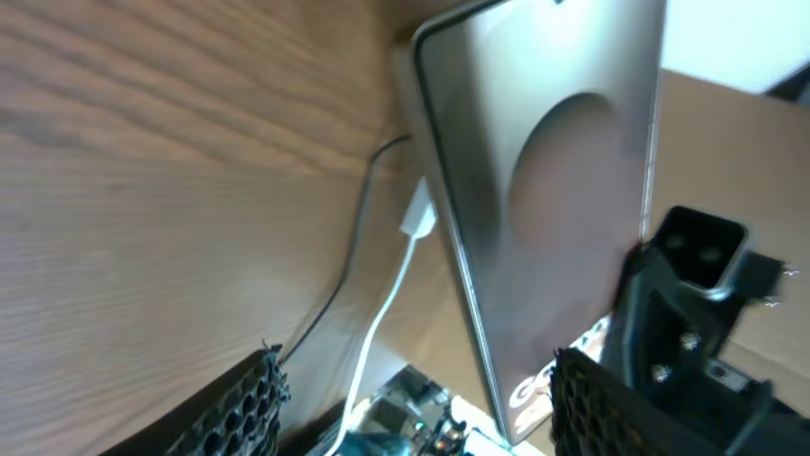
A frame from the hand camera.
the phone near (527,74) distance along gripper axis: 0.02 meters
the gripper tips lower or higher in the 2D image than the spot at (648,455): higher
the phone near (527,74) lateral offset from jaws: right: 0.03 meters
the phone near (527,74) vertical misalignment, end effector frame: up: 0.06 meters
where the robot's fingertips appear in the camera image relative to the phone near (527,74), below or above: below
